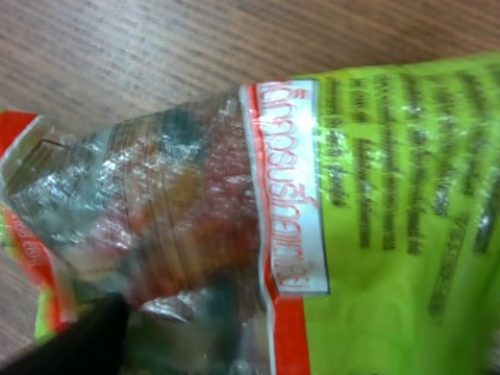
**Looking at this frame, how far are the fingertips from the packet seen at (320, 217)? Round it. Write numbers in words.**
four centimetres

